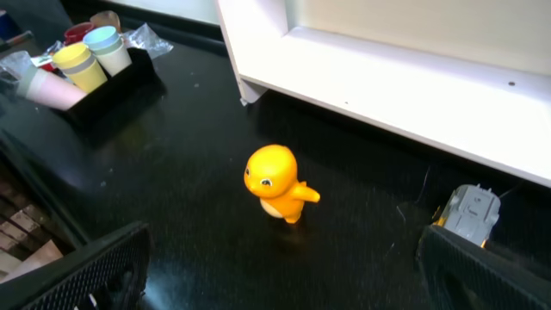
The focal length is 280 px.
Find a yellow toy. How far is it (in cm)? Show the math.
Pixel: (272, 183)
Endpoints: (260, 199), (296, 170)
Span in the image = √((296 − 260)² + (199 − 170)²) = 46 px
Physical span ≈ 5.6 cm
Distance = focal length × physical span / span in the image = 280 × 5.6 / 46 = 34.1 cm
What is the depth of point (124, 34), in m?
0.95
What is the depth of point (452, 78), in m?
0.43
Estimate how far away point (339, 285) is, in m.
0.36
